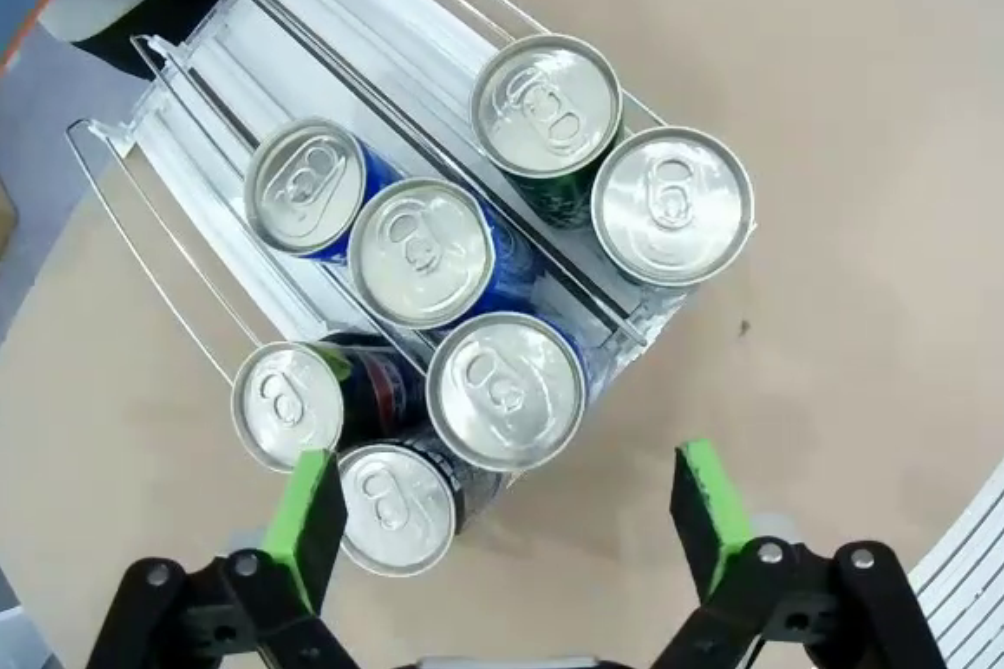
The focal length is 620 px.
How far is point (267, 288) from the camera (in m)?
0.366
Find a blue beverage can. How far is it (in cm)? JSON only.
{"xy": [311, 179], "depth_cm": 22.1}
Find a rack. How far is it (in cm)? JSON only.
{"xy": [342, 32], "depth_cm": 37.6}
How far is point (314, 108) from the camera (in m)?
0.374
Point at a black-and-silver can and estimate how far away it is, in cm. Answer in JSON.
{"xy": [673, 189], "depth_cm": 19.4}
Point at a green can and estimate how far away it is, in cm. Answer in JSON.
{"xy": [547, 94], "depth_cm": 20.5}
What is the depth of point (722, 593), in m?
0.087
